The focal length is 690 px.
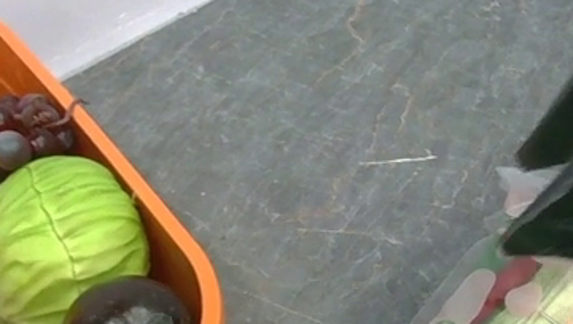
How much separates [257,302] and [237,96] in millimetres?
237

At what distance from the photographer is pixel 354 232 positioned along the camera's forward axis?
1.850 feet

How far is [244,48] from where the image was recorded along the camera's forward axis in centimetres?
74.1

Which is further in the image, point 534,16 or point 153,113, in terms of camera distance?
point 534,16

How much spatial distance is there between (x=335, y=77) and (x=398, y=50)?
77 mm

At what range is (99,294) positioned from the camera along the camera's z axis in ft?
1.054

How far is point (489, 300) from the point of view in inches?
17.02

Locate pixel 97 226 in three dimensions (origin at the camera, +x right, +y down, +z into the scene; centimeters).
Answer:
(-9.3, 3.3, 35.8)

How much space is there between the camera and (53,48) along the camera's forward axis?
29.01 inches

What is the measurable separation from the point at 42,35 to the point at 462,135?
418 millimetres

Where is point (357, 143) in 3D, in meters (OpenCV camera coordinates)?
(0.066, -0.016, 0.632)

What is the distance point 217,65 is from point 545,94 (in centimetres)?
32.8

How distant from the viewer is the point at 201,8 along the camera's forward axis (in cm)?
79.3

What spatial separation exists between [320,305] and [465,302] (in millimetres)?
122

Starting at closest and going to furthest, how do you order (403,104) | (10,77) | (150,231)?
(150,231) → (10,77) → (403,104)

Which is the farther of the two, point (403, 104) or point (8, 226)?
point (403, 104)

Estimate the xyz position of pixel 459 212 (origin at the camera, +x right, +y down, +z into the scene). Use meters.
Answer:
(0.146, 0.042, 0.567)

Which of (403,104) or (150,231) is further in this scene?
(403,104)

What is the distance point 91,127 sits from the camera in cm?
42.8

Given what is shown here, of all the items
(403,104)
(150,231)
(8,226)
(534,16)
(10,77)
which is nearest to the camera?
(8,226)

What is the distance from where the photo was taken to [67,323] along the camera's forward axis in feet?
1.039

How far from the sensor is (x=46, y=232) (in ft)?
1.147

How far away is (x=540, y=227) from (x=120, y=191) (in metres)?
0.222
